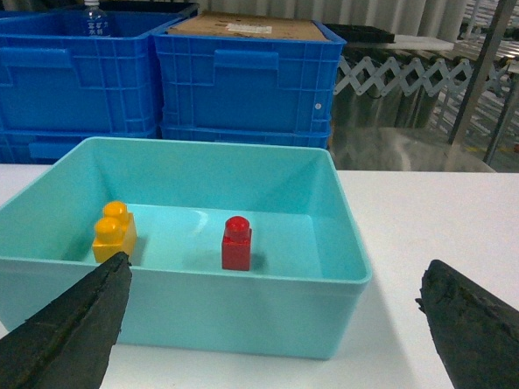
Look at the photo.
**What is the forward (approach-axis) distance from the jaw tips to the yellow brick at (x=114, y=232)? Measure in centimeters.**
20.4 cm

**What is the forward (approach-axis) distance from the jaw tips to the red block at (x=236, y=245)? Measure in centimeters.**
20.7 cm

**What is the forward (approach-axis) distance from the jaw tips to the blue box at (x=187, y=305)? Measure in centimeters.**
10.6 cm

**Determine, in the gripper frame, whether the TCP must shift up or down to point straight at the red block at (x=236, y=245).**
down

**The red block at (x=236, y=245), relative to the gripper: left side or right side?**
left

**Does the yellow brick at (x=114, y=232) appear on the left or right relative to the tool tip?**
left

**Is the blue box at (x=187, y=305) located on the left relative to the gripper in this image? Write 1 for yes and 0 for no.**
1

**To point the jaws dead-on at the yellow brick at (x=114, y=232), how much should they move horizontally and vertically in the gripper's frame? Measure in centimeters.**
14.6 cm left, 14.7 cm down

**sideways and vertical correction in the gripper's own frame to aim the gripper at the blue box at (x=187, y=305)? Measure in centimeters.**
5.5 cm left, 13.8 cm down

